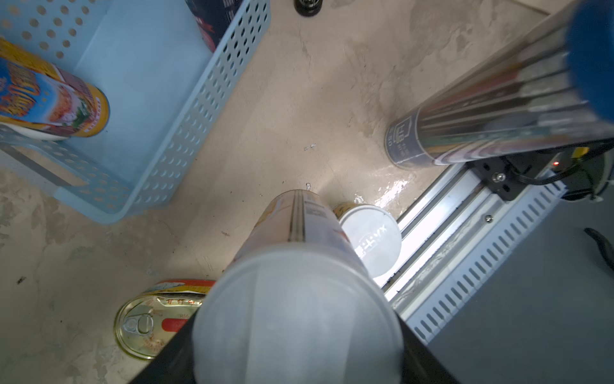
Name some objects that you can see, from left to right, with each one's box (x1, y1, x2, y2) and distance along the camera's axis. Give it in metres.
light blue plastic basket: [0, 0, 270, 224]; 0.270 m
yellow food can: [114, 279, 215, 359]; 0.228 m

